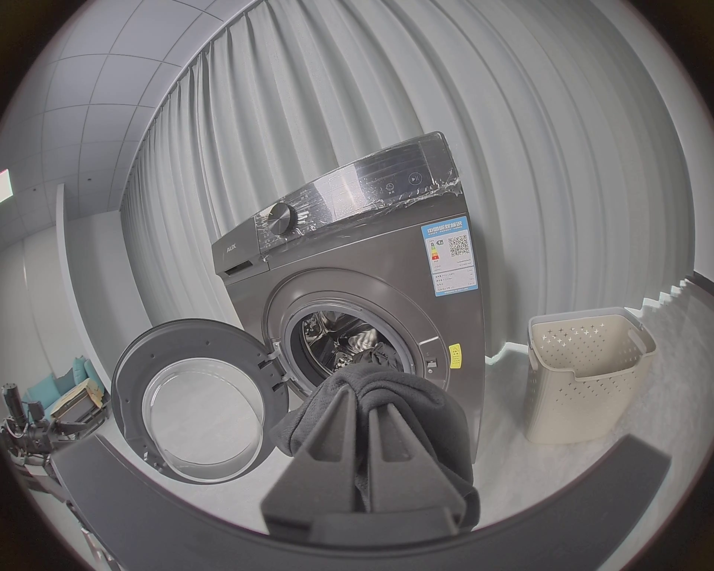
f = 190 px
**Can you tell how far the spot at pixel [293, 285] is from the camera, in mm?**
397

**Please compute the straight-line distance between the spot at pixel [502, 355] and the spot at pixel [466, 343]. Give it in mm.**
786

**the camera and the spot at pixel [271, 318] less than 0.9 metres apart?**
yes

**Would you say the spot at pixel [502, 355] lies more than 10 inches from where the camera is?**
yes

